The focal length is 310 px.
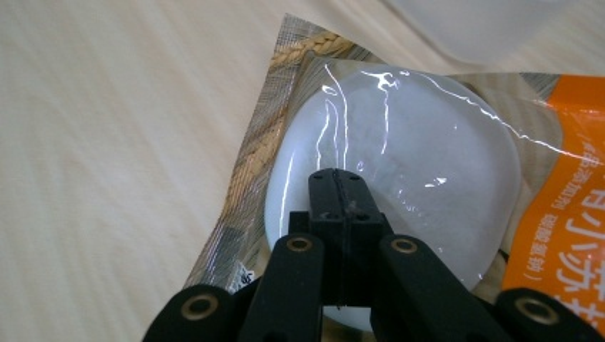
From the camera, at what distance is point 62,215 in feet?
0.458

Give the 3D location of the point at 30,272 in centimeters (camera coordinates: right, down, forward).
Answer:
(-11.7, 4.4, 13.3)

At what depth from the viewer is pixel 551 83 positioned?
0.130 m

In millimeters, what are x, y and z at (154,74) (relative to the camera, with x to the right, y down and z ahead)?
(-76, -50, 159)

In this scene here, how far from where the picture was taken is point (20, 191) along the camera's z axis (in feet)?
0.471

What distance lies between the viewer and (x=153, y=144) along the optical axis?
148 millimetres

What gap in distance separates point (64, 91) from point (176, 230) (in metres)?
0.098

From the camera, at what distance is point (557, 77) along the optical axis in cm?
13.1

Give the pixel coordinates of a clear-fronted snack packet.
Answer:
(430,143)

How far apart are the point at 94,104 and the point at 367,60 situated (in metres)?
0.137

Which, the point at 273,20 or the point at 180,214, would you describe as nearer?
the point at 180,214

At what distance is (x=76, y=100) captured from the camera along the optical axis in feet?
0.515

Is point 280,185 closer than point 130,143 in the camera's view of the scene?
Yes

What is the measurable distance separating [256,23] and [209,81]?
0.042 metres

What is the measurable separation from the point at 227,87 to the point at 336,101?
0.190 ft

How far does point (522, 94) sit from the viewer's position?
0.438 feet

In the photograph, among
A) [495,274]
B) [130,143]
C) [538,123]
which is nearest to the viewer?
[495,274]

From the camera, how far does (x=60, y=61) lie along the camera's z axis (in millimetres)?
164
